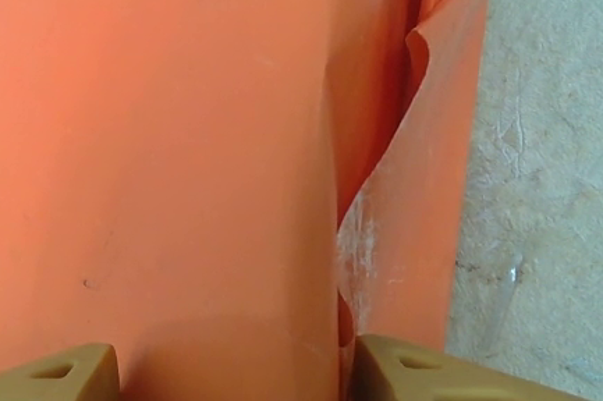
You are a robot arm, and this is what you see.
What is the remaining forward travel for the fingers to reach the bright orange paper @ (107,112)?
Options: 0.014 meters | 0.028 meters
0.028 meters
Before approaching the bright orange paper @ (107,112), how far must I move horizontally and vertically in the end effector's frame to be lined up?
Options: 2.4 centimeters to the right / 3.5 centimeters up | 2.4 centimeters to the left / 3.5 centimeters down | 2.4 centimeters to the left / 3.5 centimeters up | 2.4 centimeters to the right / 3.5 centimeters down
2.4 centimeters to the left / 3.5 centimeters up
